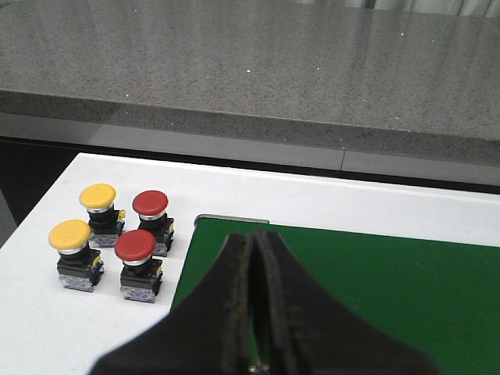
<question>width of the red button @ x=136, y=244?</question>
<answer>About 3.7 cm.</answer>
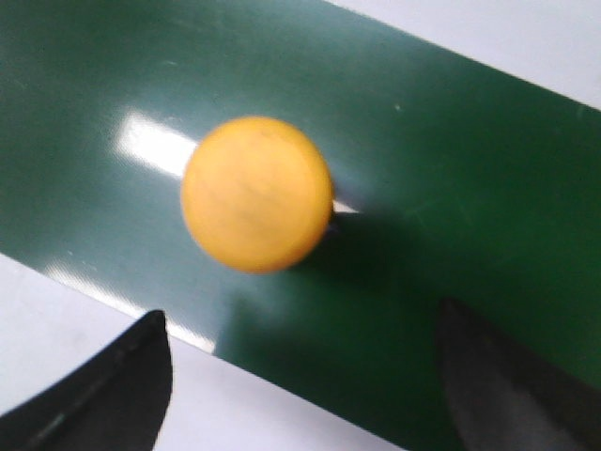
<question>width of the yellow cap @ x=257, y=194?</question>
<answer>About 3.4 cm.</answer>
